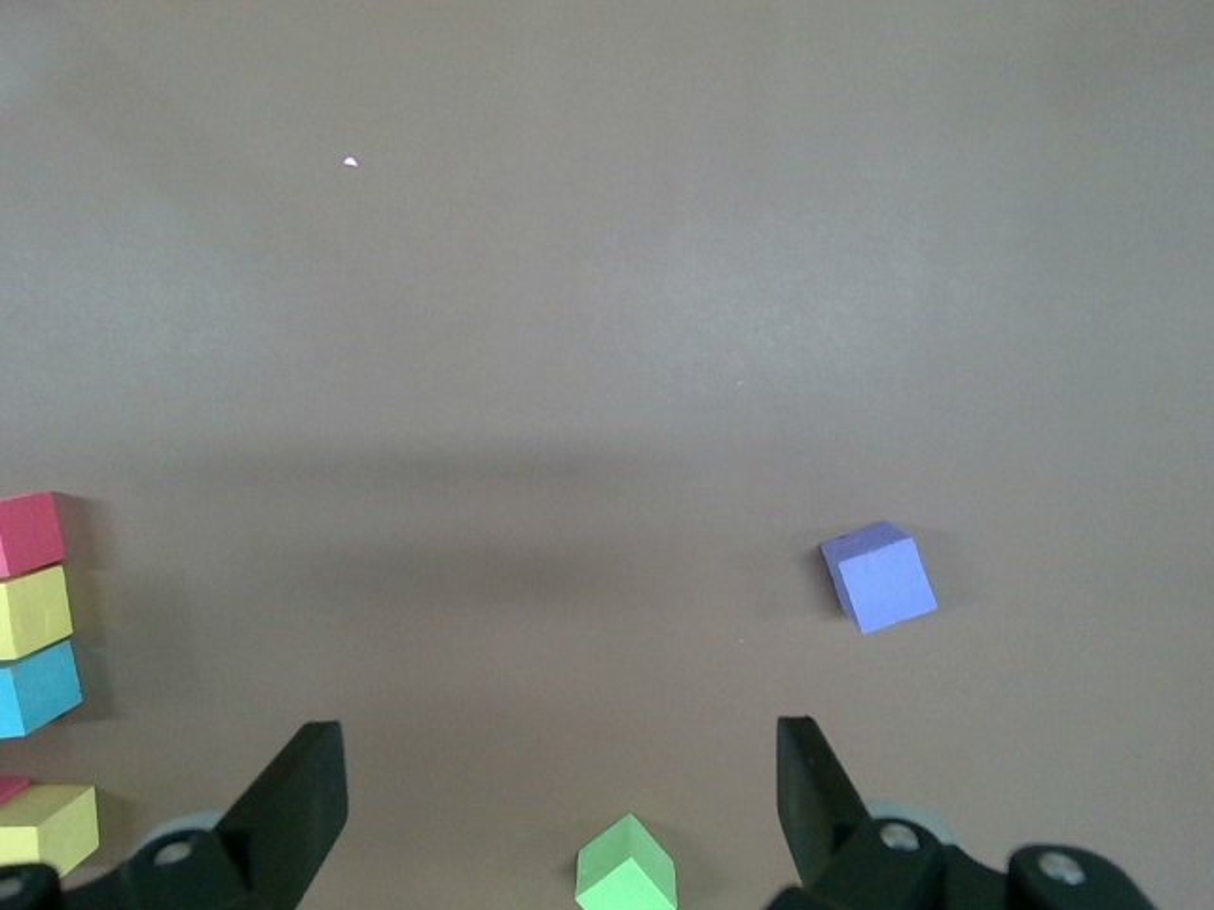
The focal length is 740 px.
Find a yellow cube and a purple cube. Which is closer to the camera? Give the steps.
Yellow cube: pixel (35, 617), depth ≈ 60.1 cm
Purple cube: pixel (875, 564), depth ≈ 53.9 cm
Depths: 53.9 < 60.1
Closer: purple cube
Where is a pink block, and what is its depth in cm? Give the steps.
Position in the image: (31, 539)
Edge pixels: (19, 496), (34, 569)
Span in the image = √((34 - 19)² + (569 - 496)²) = 75 px
Actual span ≈ 6.1 cm
Distance from the camera = focal length · actual span / span in the image = 740 · 6.1 / 75 = 60.2 cm
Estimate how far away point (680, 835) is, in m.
0.636
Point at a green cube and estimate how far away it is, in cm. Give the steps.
Position in the image: (626, 871)
Edge pixels: (579, 862), (672, 862)
Span in the image = 672 - 579 = 93 px
Actual span ≈ 7.9 cm
Distance from the camera = focal length · actual span / span in the image = 740 · 7.9 / 93 = 62.9 cm
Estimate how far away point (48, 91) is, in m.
0.592
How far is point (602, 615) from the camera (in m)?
0.617
